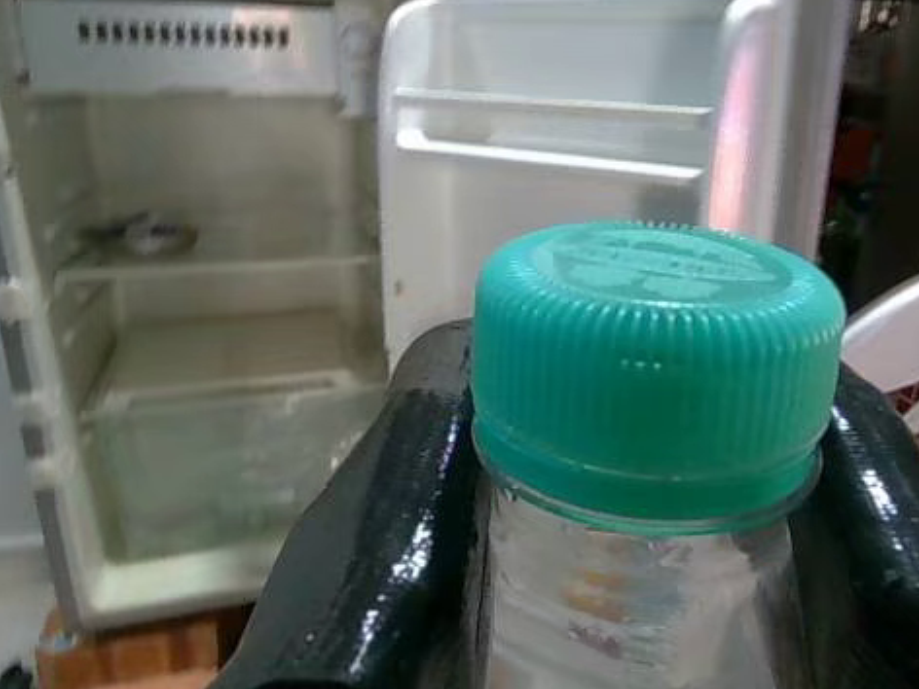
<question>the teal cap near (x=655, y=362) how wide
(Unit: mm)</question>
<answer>31 mm</answer>
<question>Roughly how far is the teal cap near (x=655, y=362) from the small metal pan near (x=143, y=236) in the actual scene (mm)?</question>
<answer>1038 mm</answer>
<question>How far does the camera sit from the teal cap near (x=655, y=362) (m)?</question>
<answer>0.059 m</answer>
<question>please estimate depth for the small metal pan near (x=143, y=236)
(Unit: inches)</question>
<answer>37.8 in</answer>
